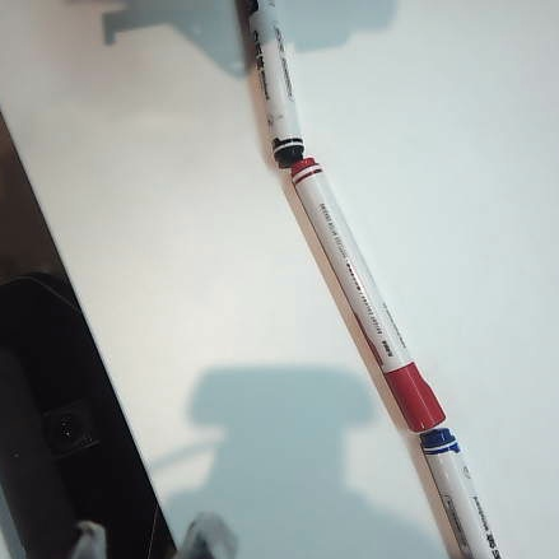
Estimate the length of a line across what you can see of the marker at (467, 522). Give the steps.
Real span ≈ 1.6 cm
Edges: (453, 528), (485, 516)
Span in pixels = sqrt((485 - 453)^2 + (528 - 516)^2) = 34 px
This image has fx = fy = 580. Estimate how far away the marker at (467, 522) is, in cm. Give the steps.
Depth = focal length * real span / span in pixels = 580 * 1.6 / 34 = 27.3 cm
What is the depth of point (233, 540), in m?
0.284
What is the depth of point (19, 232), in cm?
116.2
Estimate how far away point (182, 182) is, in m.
0.307
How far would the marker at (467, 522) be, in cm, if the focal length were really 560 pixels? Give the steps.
Depth = focal length * real span / span in pixels = 560 * 1.6 / 34 = 26.4 cm
